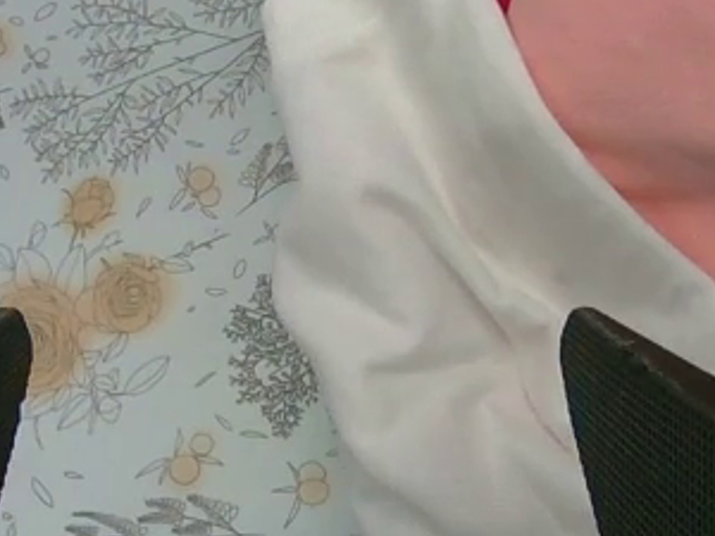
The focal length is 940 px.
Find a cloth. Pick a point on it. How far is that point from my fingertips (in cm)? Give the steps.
Where the fingertips would meet: pixel (292, 331), depth ≈ 14.9 cm
Cloth: pixel (451, 225), depth ≈ 21.8 cm
Forward = object depth − fingertip depth = 21.8 − 14.9 = 6.9 cm
Right of the fingertips ≈ 3.6 cm
Down from the fingertips ≈ -1.6 cm
Straight-line distance = √(forward² + right² + down²) = √(6.9² + 3.6² + (-1.6)²) = 7.9 cm
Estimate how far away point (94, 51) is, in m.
0.372
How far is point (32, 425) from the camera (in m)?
0.351
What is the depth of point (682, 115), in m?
0.193
